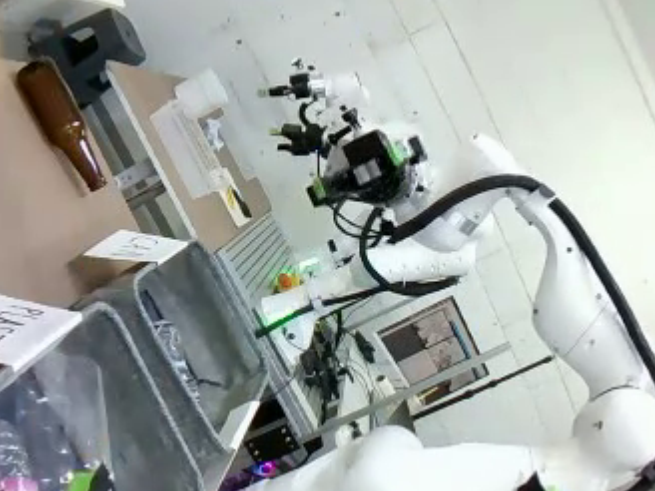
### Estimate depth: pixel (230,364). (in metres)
about 1.012 m

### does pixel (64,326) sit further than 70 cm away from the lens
no

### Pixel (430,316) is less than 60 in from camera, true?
no

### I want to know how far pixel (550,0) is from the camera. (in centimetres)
about 334.2 cm

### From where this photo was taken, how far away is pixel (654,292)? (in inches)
about 140.1 in

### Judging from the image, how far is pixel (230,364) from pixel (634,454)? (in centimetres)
about 56.4 cm

